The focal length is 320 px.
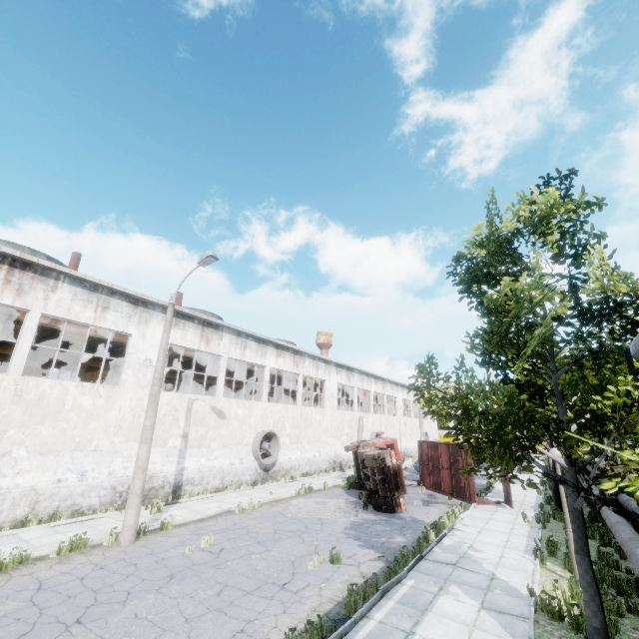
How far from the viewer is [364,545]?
11.2 metres

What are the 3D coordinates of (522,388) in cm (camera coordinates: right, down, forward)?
(458, 156, 720)

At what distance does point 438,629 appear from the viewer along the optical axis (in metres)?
6.59

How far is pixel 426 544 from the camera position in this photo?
37.6 feet

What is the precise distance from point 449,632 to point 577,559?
3.11 meters

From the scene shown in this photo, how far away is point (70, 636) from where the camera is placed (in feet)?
19.8

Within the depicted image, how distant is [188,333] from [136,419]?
5269 mm

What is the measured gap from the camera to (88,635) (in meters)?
6.09

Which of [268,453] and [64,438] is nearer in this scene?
[64,438]

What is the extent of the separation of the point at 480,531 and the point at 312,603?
29.9 feet

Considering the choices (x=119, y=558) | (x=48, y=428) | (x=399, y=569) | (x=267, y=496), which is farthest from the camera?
(x=267, y=496)

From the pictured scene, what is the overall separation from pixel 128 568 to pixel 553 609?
10.7 m

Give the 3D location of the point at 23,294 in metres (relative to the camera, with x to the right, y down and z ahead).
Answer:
(-11.93, -1.03, 12.88)

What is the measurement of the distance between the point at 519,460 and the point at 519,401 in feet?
4.24

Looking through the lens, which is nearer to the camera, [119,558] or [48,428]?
[119,558]

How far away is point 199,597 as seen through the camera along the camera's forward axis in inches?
297

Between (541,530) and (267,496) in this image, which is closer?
(541,530)

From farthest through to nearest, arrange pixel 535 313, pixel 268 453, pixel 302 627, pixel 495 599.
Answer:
1. pixel 268 453
2. pixel 495 599
3. pixel 302 627
4. pixel 535 313

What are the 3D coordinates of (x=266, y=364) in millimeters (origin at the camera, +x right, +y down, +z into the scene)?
(-3973, 3379, 23766)

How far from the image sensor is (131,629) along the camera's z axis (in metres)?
6.31

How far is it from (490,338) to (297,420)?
70.5 feet

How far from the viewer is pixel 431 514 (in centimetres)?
1550

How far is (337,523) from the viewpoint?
535 inches
